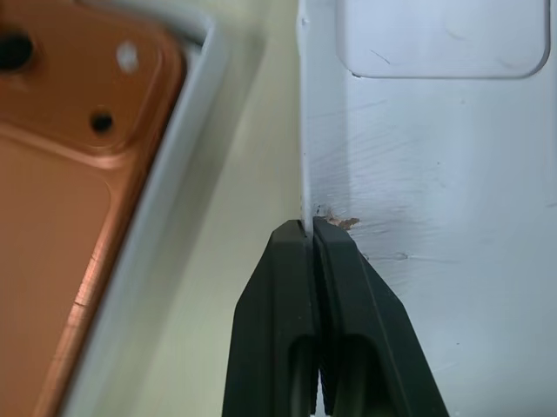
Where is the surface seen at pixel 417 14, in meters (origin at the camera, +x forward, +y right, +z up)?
(0.116, 0.049, 0.066)

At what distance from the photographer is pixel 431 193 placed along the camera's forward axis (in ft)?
0.356

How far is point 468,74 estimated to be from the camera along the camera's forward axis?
0.115 m

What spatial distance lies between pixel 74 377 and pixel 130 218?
48 mm

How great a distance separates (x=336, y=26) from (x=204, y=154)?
0.064 m

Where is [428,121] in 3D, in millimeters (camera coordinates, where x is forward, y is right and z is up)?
(109, 49, 28)

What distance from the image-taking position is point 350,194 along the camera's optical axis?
0.356 feet

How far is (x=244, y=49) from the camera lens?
128 millimetres

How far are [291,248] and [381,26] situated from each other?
0.288 ft

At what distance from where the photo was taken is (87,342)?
99 millimetres

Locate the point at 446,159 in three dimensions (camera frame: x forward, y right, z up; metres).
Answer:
(0.109, 0.055, 0.016)

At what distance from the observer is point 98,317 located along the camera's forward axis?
0.332ft

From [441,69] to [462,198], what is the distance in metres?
0.044

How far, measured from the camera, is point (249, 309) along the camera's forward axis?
0.211 feet

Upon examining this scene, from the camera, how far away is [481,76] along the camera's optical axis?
11.5 centimetres

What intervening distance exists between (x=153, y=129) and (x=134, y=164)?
0.038 ft

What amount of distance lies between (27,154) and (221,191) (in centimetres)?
6.1

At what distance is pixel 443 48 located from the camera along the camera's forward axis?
11.5cm
